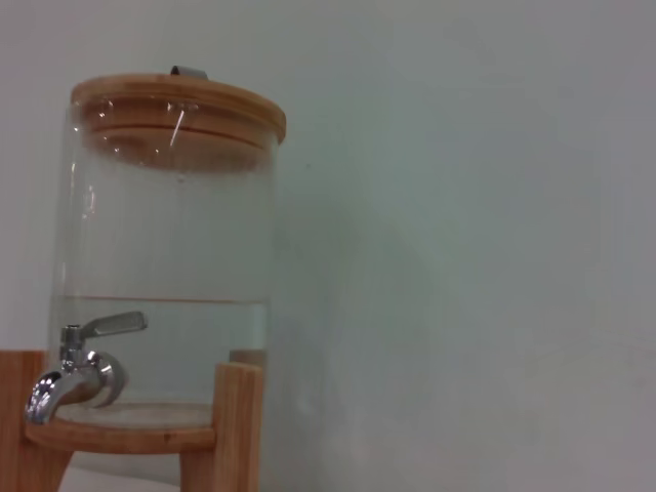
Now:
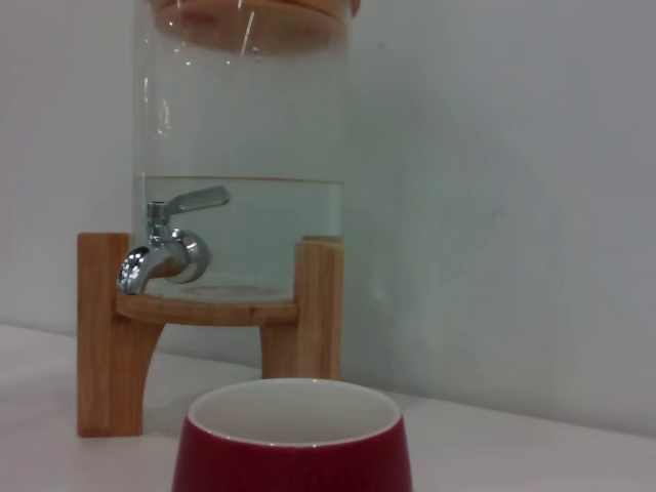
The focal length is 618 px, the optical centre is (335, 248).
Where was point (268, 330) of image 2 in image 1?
[185, 455]
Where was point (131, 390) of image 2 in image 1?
out of view
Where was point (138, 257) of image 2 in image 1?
[49, 383]
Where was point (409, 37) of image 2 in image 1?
[335, 157]
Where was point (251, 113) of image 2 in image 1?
[176, 234]
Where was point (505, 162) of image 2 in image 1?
[426, 277]
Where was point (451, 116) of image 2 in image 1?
[375, 231]
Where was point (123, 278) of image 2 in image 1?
[32, 404]
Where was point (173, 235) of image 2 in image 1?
[88, 358]
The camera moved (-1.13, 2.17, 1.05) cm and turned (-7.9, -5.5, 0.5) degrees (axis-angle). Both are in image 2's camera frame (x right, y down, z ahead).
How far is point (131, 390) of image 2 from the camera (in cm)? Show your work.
Same point in image 1: out of view, so can't triangulate
Depth by eye ~ 43.7 cm
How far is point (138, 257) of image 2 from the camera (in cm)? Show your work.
Same point in image 1: (49, 383)
Lens distortion: small
Without the rotation = (49, 383) rotated by (7.9, 5.5, -0.5) degrees = (124, 294)
Disparity in y = 294 - 257 = 37 px
Pixels from centre = 294 - 248 = 46 px
Depth = (focal length * move down - pixels from centre * move ahead) / disparity = (618 * 2.17 - 46 * 1.05) / 37 = (1341.06 - 48.3) / 37 = 1292.76 / 37 = 34.9 cm
